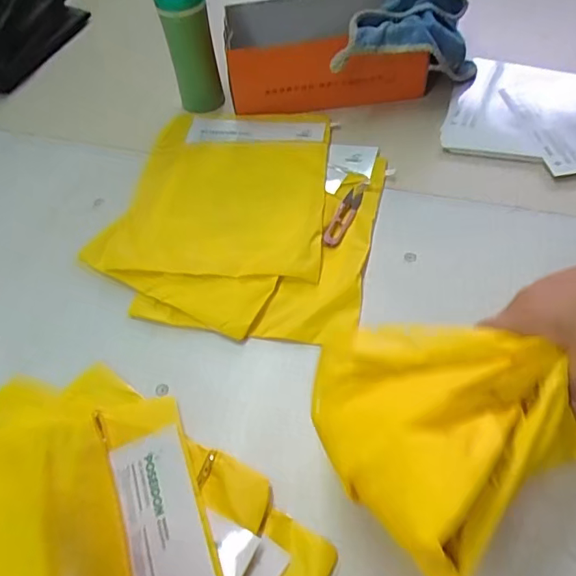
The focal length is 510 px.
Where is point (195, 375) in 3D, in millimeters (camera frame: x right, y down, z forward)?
(-100, 94, 553)

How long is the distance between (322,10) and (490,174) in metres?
0.404

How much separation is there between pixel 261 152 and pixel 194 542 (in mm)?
521

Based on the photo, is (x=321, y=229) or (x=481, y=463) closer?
(x=481, y=463)

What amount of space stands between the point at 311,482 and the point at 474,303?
0.296m

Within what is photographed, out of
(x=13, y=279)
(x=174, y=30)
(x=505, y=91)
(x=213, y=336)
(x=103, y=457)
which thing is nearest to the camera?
(x=103, y=457)

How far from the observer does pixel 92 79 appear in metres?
1.047

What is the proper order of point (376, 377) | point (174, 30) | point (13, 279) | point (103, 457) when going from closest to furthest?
1. point (376, 377)
2. point (103, 457)
3. point (13, 279)
4. point (174, 30)

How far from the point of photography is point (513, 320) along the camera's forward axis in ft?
1.318

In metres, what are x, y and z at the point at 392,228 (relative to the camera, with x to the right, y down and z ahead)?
(0.129, -0.074, 0.636)

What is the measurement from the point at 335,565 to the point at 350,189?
0.450 meters

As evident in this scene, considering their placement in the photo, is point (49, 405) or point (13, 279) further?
point (13, 279)

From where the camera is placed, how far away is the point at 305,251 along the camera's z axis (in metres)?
0.626

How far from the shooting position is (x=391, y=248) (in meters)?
0.624

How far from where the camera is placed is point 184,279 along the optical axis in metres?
0.614

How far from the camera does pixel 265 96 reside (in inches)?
30.94

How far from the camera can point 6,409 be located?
50.5 centimetres

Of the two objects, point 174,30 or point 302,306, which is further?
point 174,30

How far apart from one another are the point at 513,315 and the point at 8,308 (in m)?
0.547

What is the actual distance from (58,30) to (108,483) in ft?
2.987

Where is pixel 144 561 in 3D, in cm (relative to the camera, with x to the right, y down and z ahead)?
(-11.8, 22.4, 42.1)

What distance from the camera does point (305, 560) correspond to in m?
0.426

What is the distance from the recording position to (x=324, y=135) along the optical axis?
2.580 ft
